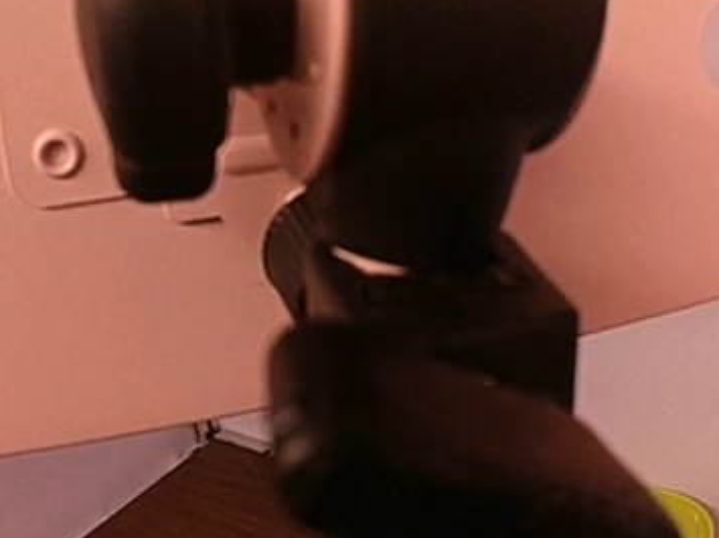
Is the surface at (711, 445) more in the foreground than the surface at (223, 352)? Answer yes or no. No
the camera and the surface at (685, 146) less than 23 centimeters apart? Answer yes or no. Yes
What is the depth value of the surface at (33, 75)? Around 7.5 centimeters
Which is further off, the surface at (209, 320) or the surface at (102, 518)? The surface at (102, 518)
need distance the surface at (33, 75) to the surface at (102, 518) Around 85.1 centimeters
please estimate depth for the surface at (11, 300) Around 8.7 centimeters
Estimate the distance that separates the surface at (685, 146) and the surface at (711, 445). Around 51.3 centimeters
